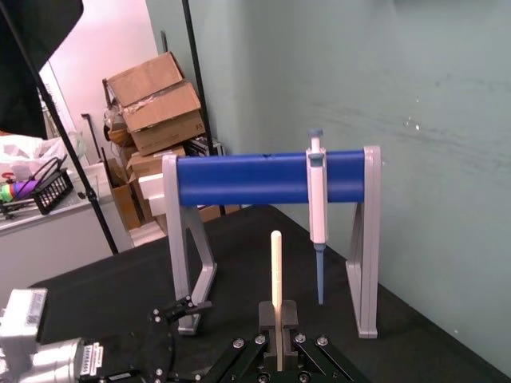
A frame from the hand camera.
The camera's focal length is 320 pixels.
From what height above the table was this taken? The camera is at 419 mm.
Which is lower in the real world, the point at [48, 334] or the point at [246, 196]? The point at [48, 334] is lower.
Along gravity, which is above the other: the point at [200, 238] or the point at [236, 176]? The point at [236, 176] is higher.
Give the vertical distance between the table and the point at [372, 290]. Its height is 81 mm.
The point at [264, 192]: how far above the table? It's 221 mm up.
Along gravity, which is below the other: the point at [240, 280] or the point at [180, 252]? The point at [240, 280] is lower.
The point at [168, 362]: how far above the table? Its height is 104 mm.
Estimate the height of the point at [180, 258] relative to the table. It's 132 mm up.
